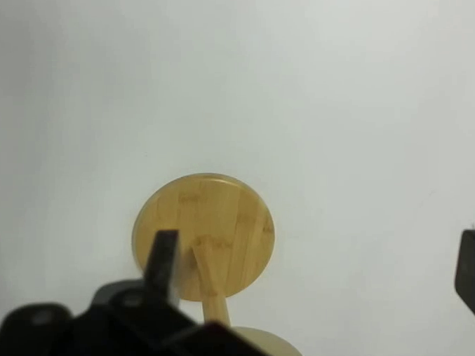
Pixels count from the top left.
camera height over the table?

21.2in.

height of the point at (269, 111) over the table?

0.0in.

